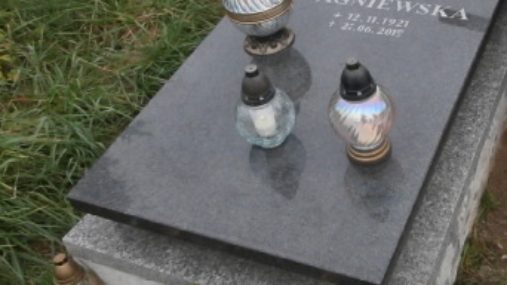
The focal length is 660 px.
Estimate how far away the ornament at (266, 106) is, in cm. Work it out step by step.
Endpoints: (257, 64), (257, 147)
Real size ≈ 21.1 cm
Size in pixels = 147 - 64 = 83 px
Depth = focal length · real size / size in pixels = 660 · 21.1 / 83 = 167.8 cm
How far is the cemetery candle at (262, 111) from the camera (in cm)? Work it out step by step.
Endpoints: (257, 65), (257, 147)
Real size ≈ 21.1 cm
Size in pixels = 147 - 65 = 82 px
Depth = focal length · real size / size in pixels = 660 · 21.1 / 82 = 169.8 cm
